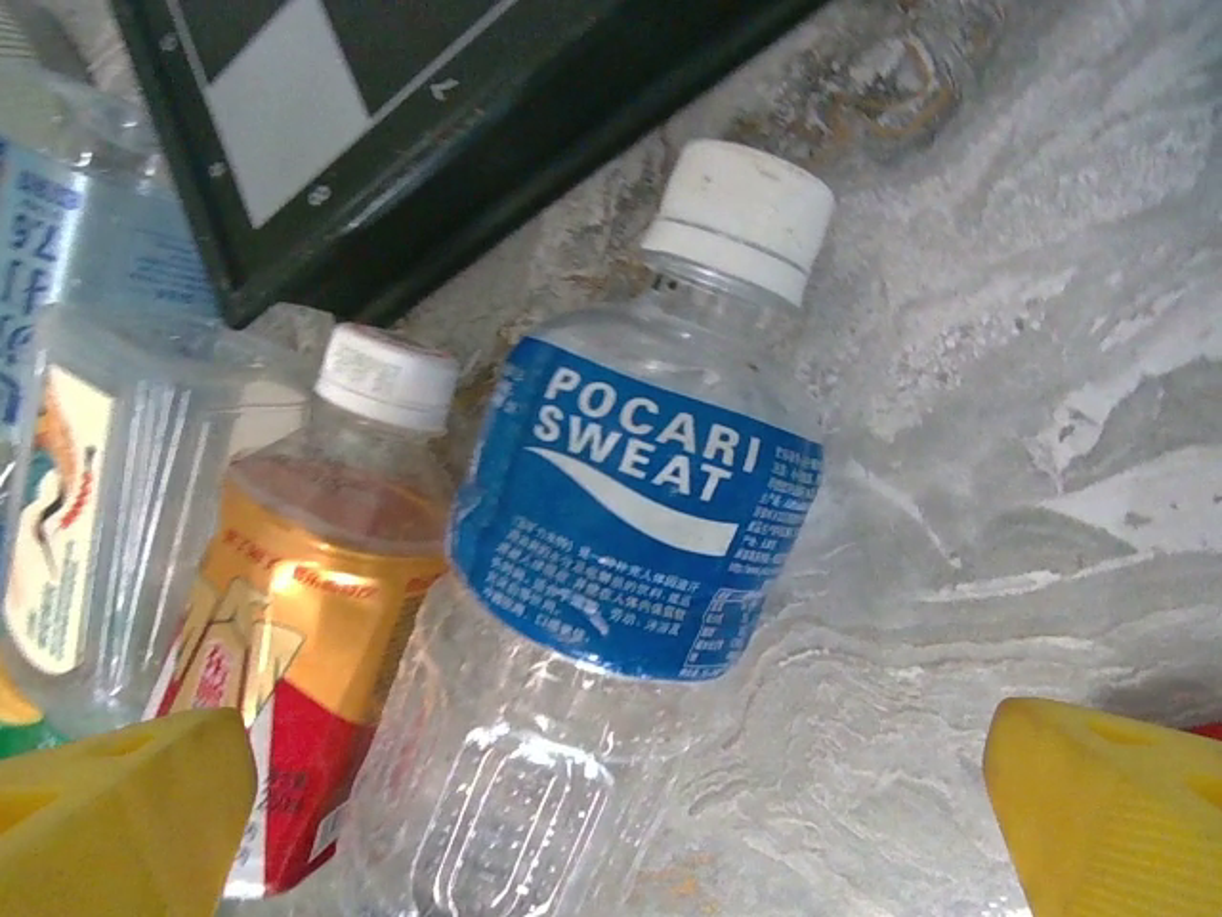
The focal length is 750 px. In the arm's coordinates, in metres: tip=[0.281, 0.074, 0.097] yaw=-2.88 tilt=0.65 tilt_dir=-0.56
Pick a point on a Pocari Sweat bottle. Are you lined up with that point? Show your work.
Pocari Sweat bottle: pixel (631, 554)
Where the gripper would land if it went straight down: (728, 664)
Gap right in the image ≈ -0.010 m
Gap up in the image ≈ 0.020 m
Image right, in the arm's axes = (cos(yaw), sin(yaw)) = (cos(-2.88), sin(-2.88)) = (-0.966, -0.259)
Image up, in the arm's axes = (-sin(yaw), cos(yaw)) = (0.259, -0.966)
Move = gap right * image right + gap up * image up = -0.010 * (-0.966, -0.259) + 0.020 * (0.259, -0.966) = (0.015, -0.017) m
Goal = tip + move = (0.281, 0.074) + (0.015, -0.017) = (0.296, 0.057) m
Length of the move = sqrt(0.015^2 + (-0.017)^2) = 0.023 m
Lined up (within 0.02 m)? 0.023 >= 0.02, so no
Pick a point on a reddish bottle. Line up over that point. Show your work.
Reddish bottle: pixel (287, 650)
Where the gripper would land if it went straight down: (728, 664)
Gap right in the image ≈ -0.093 m
Gap up in the image ≈ -0.002 m
Image right, in the arm's axes = (cos(yaw), sin(yaw)) = (cos(-2.88), sin(-2.88)) = (-0.966, -0.259)
Image up, in the arm's axes = (-sin(yaw), cos(yaw)) = (0.259, -0.966)
Move = gap right * image right + gap up * image up = -0.093 * (-0.966, -0.259) + (-0.002) * (0.259, -0.966) = (0.089, 0.026) m
Goal = tip + move = (0.281, 0.074) + (0.089, 0.026) = (0.370, 0.100) m
Length of the move = sqrt(0.089^2 + 0.026^2) = 0.093 m
Already lined up (within 0.02 m)? 0.093 >= 0.02, so no
